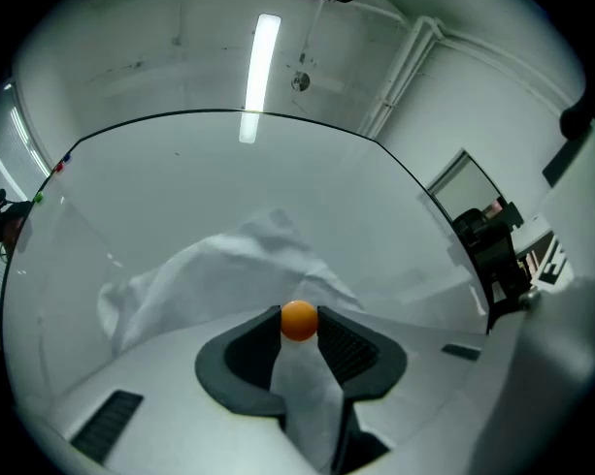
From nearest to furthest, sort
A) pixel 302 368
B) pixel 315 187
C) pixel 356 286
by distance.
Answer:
pixel 302 368, pixel 356 286, pixel 315 187

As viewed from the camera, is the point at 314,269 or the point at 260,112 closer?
the point at 314,269

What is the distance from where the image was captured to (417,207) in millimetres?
323

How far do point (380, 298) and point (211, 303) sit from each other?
0.560ft

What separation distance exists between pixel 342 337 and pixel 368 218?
0.632 ft

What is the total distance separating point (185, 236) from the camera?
12.1 centimetres

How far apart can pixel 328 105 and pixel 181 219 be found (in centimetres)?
247.8

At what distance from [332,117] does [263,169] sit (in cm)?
247.6

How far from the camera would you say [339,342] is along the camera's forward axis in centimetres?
7.1

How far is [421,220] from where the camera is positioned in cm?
29.1

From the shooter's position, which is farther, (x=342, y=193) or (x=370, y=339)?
(x=342, y=193)

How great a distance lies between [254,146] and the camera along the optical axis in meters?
0.236

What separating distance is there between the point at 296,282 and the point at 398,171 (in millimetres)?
555

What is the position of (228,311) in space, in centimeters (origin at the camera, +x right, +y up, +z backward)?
(-5.4, -5.9, -10.2)

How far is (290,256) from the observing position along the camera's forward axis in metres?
0.141

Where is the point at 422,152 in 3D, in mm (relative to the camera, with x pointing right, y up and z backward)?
(1633, 1103, -1394)

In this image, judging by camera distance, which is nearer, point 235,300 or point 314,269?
point 235,300

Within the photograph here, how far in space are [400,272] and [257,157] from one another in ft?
0.927

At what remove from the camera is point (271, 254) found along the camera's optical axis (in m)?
0.136

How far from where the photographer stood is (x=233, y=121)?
283 mm

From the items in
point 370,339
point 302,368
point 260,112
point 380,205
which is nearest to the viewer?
point 370,339

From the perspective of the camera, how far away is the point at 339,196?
0.224 meters

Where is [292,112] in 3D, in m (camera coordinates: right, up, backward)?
(-0.065, 1.665, -1.594)
